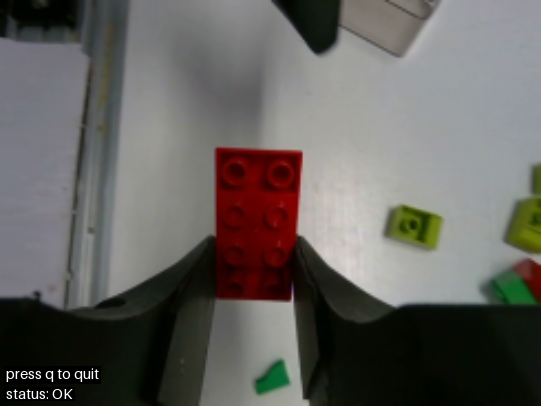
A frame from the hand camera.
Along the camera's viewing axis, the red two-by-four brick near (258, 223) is 5.0 in out.
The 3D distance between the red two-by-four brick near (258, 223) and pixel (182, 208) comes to 9.0 in.
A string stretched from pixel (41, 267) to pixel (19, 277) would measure 0.9 in.
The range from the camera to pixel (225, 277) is 5.4 in.
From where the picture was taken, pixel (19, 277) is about 12.8 in away.
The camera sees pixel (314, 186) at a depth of 13.4 in.
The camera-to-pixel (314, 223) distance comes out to 13.1 in.
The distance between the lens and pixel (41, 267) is 12.8 in.
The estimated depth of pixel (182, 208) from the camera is 13.3 in.
